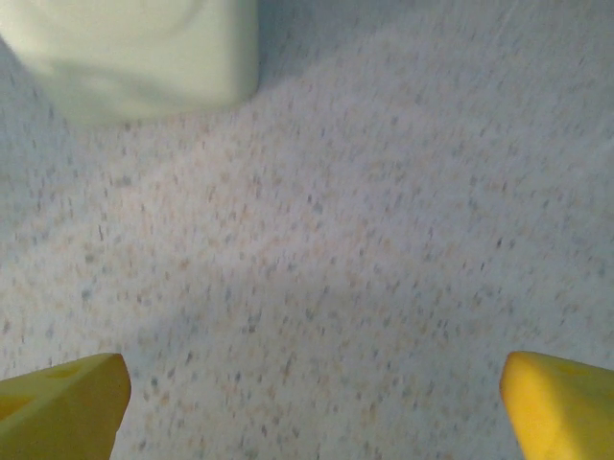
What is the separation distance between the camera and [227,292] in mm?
169

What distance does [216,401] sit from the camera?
14.7cm

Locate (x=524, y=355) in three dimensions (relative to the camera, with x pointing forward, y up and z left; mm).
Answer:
(86, -28, -50)

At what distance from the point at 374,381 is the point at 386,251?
0.201 ft

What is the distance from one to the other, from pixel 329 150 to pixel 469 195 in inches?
3.19

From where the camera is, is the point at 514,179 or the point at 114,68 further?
the point at 514,179

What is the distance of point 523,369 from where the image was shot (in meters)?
0.08

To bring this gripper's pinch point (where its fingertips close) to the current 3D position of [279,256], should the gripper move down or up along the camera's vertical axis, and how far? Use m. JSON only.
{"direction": "up", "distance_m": 0.024}

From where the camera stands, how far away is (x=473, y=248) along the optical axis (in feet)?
0.62

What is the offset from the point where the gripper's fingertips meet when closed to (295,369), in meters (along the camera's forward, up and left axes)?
(0.062, -0.021, 0.007)

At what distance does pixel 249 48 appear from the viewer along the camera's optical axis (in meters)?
0.20

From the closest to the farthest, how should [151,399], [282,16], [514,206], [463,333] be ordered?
[151,399] < [463,333] < [514,206] < [282,16]

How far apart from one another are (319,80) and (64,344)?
0.656 feet

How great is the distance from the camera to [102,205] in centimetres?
18.5

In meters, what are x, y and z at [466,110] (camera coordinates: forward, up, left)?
(0.237, 0.078, -0.100)

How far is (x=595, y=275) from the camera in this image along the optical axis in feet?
0.61

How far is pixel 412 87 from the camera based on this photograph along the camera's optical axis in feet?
0.80

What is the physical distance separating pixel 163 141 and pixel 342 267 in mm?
121

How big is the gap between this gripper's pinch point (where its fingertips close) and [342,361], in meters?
0.07

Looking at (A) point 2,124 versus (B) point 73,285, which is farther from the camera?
(A) point 2,124

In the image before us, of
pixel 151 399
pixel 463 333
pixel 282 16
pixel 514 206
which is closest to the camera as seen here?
pixel 151 399

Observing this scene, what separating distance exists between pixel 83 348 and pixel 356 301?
0.382ft

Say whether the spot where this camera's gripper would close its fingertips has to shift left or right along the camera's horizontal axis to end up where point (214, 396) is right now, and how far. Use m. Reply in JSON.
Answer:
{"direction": "left", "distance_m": 0.039}

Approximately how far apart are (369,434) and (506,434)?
2.17 inches

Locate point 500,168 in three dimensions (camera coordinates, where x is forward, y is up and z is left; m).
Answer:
(0.216, 0.038, -0.111)

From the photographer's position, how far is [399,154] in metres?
0.21

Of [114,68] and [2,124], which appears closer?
[114,68]
